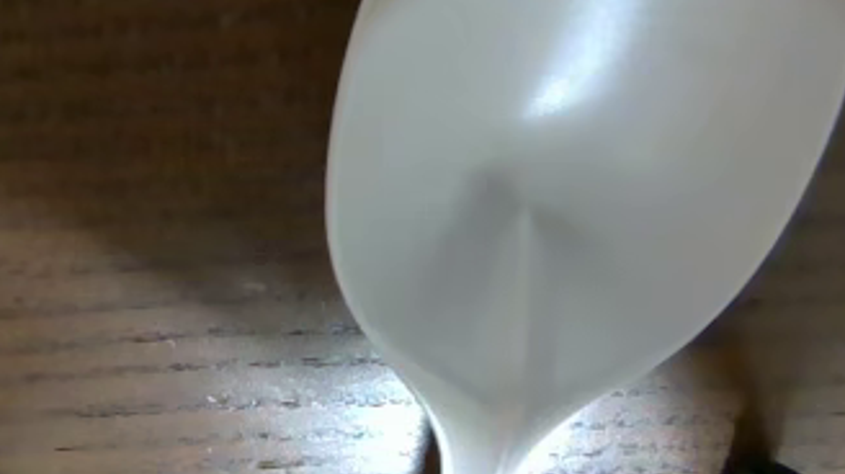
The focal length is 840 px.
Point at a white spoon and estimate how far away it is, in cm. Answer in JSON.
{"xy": [606, 39], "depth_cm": 6.5}
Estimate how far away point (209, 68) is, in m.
0.07
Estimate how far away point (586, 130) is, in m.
0.07
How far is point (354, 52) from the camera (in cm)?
6.6
